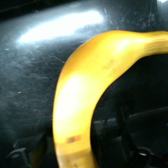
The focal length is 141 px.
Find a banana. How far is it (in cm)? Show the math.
Location: (85, 102)
Endpoints: (56, 155), (135, 32)
Apparent span = √((135 - 56)² + (155 - 32)²) = 146 px
Physical span ≈ 12.0 cm
Distance = focal length · physical span / apparent span = 141 · 12.0 / 146 = 11.6 cm
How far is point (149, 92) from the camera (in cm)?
14.3
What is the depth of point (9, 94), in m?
0.142
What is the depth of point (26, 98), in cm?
14.3
